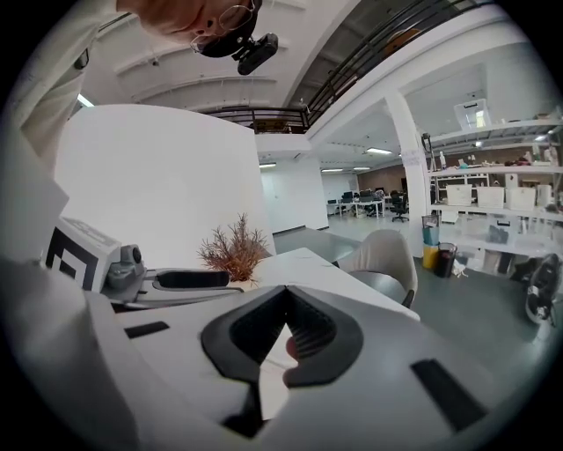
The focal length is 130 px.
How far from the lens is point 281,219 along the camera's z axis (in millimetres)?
4681

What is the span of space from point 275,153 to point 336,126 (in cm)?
180.3

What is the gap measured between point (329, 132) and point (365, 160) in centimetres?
341.3

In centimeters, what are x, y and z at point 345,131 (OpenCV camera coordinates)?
(145.1, -213.9, 264.0)

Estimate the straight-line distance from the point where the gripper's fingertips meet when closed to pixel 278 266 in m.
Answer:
0.571

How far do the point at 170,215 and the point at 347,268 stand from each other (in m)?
1.459

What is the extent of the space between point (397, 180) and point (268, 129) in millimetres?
5268

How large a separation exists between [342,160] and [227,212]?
532.7cm

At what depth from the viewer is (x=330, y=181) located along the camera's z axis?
534.8cm

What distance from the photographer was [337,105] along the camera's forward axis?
1964 mm

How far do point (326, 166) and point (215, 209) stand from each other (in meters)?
5.027

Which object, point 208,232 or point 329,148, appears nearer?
point 208,232

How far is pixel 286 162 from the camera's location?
14.857 feet

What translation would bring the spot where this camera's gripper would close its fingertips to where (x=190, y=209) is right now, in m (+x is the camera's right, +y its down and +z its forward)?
(-0.850, -0.167, 0.958)

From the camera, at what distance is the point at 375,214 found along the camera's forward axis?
16.176 ft

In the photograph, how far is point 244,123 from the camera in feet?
11.144

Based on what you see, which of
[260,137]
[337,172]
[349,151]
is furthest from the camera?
[337,172]

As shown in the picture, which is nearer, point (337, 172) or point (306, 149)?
point (306, 149)

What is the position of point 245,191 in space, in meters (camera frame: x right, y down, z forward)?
(-0.432, -0.340, 1.446)

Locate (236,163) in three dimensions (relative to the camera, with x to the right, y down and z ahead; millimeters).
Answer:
(-539, -655, 1375)

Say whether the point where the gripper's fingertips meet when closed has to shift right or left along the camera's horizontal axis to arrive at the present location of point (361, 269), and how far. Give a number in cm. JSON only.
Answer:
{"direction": "right", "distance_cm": 51.0}

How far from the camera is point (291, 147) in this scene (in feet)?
10.837

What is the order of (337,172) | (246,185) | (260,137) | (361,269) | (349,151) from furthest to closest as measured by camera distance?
(337,172)
(349,151)
(260,137)
(246,185)
(361,269)

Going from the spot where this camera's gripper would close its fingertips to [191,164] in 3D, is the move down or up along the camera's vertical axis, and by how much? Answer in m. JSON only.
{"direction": "up", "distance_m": 0.605}

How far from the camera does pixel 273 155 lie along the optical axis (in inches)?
146.45

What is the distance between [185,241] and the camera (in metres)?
1.029
